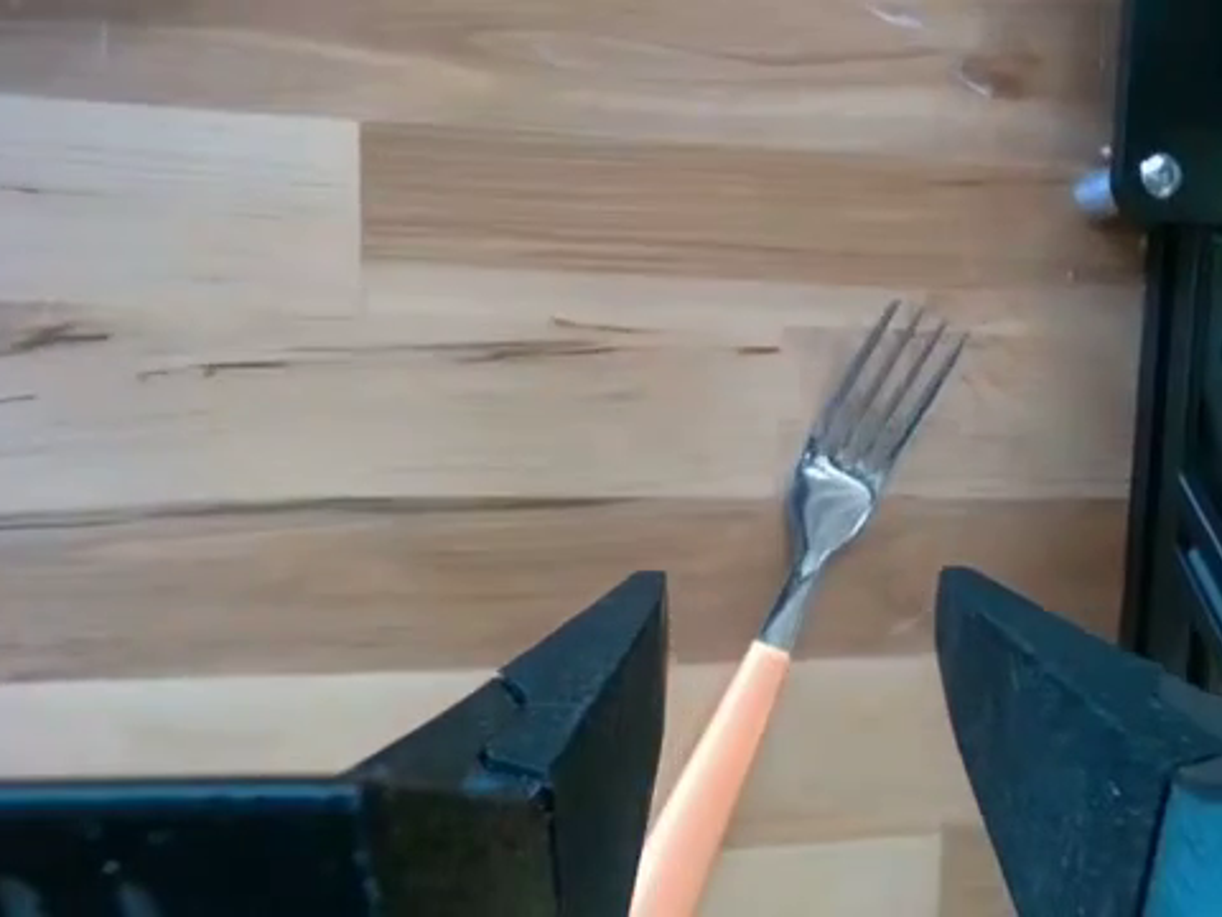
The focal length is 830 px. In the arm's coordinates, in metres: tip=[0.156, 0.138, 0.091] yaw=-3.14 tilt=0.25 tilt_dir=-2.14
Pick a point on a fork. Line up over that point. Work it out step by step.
Fork: pixel (897, 373)
Where the gripper would land: (711, 470)
Offset right in the picture ≈ 0.050 m
Offset up in the picture ≈ 0.026 m
Picture right, in the arm's axes = (cos(yaw), sin(yaw)) = (cos(-3.14), sin(-3.14)) = (-1.000, -0.002)
Picture up, in the arm's axes = (-sin(yaw), cos(yaw)) = (0.002, -1.000)
Move = offset right × picture right + offset up × picture up = 0.050 × (-1.000, -0.002) + 0.026 × (0.002, -1.000) = (-0.050, -0.026) m
New position = tip + move = (0.156, 0.138) + (-0.050, -0.026) = (0.106, 0.112) m
Length of the move = √((-0.050)² + (-0.026)²) = 0.056 m
Already lined up (within 0.02 m)? 0.056 ≥ 0.02, so no
